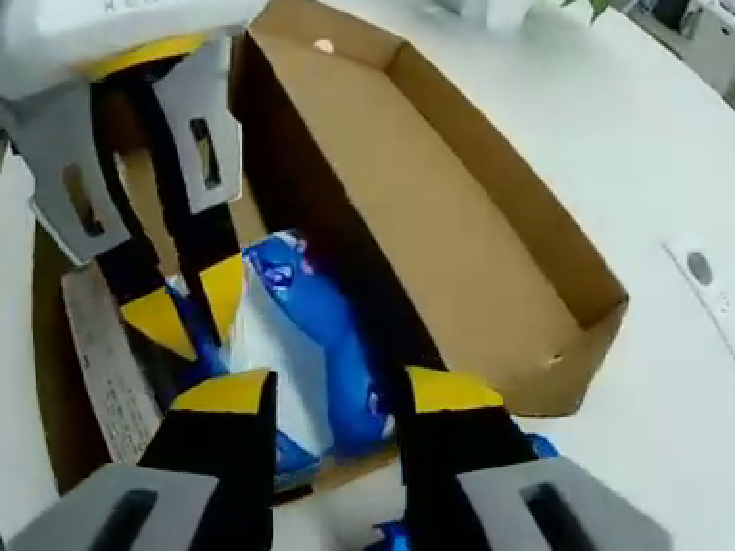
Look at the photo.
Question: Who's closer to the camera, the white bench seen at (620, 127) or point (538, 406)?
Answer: Point (538, 406)

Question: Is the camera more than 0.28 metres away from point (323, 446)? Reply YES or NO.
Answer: NO

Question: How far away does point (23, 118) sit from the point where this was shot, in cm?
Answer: 8.3 centimetres

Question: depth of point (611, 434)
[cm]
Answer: 22.4 centimetres

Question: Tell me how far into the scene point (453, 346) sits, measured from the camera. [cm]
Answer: 15.6 centimetres

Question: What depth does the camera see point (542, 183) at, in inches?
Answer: 10.2 inches

